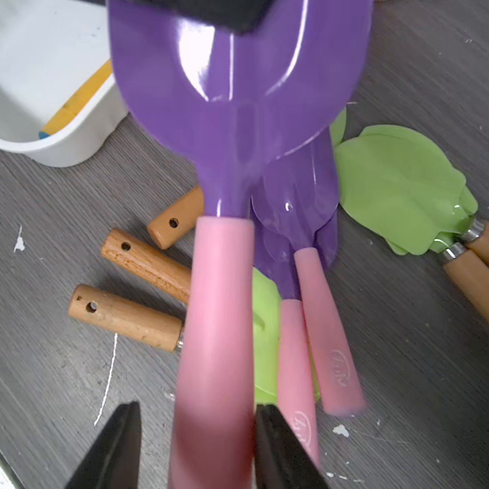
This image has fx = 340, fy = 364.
1. my fingertips and the pink handle at (212, 452): how far apart (metres)?
It's 0.018 m.
